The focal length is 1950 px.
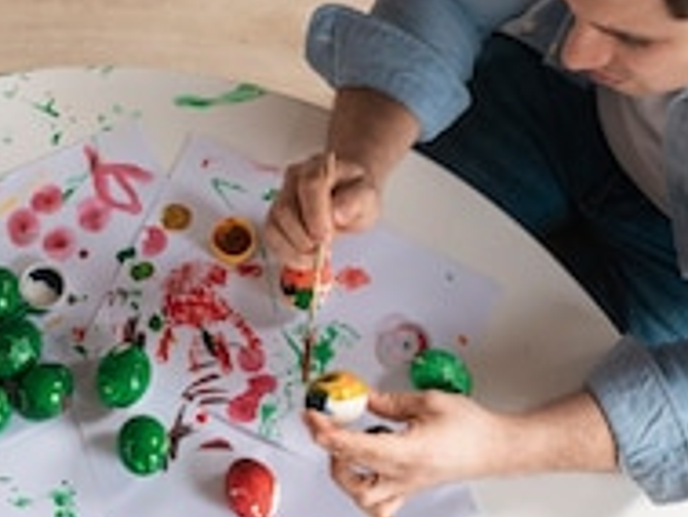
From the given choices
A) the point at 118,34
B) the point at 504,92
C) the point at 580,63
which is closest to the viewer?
the point at 580,63

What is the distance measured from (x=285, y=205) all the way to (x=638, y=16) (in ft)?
1.02

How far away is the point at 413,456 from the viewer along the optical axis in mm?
1260

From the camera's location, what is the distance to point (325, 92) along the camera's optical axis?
2082mm

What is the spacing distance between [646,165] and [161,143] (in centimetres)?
38

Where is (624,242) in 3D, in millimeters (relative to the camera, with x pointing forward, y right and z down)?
(1578, 228, -14)

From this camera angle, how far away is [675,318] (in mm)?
1563

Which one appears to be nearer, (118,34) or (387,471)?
(387,471)

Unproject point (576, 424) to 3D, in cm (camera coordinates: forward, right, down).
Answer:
(128, 15, 11)

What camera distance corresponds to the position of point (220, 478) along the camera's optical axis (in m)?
1.32

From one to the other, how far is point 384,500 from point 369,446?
0.15ft

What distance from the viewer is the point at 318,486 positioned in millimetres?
1317

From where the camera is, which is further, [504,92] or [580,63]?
[504,92]

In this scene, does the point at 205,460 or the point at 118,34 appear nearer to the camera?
the point at 205,460

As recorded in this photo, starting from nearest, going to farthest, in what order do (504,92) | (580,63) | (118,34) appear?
(580,63) < (504,92) < (118,34)

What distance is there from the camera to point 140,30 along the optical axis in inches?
82.0

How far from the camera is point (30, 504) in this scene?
1.32 metres

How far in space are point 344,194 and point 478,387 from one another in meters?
0.16

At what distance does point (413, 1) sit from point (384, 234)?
185 millimetres

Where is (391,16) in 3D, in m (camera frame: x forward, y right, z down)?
(1.44, 0.04, -0.18)

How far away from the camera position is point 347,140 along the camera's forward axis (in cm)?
138

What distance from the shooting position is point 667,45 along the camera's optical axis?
45.4 inches

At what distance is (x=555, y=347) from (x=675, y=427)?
0.11m
